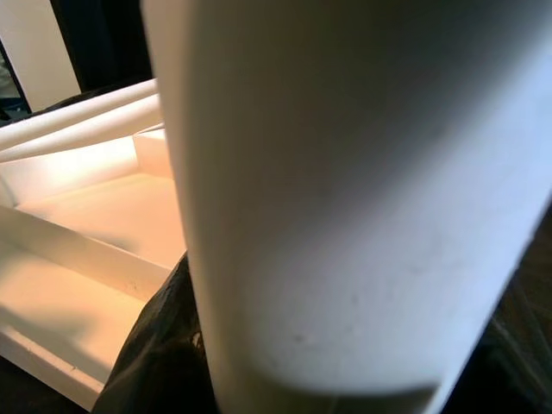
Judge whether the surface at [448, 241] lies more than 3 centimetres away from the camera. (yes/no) yes
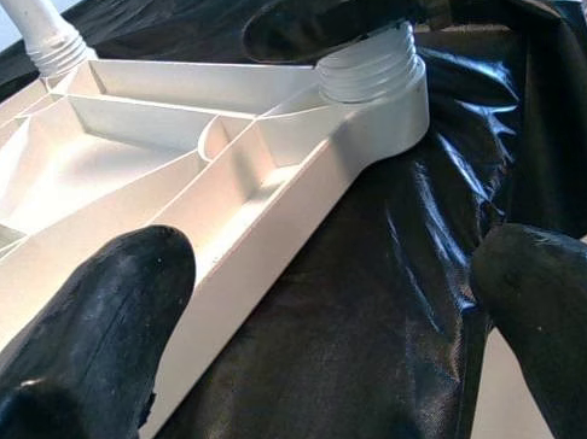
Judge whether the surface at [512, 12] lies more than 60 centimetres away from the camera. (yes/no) no
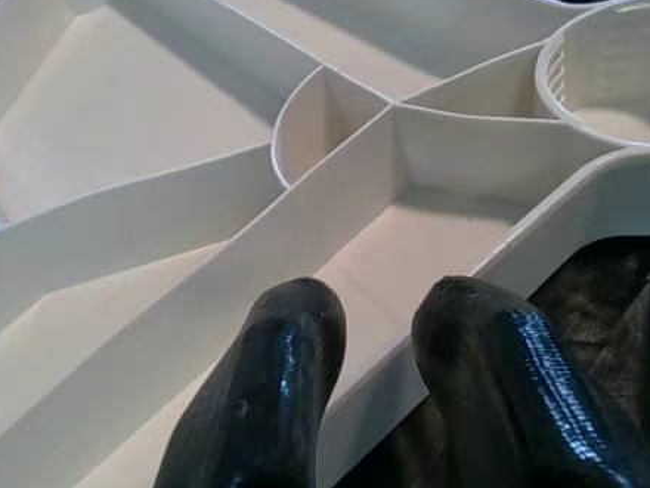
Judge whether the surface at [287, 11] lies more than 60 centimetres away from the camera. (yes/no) no
